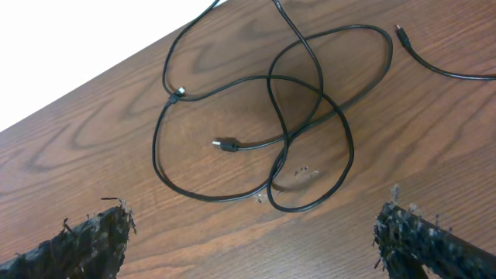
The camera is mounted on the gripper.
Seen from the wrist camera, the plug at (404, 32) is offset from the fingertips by 19.1 cm to the right.
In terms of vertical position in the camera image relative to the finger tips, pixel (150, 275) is further down.
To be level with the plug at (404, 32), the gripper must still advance 25.8 cm.
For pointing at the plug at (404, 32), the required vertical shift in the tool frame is up.
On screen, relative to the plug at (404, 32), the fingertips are lower.
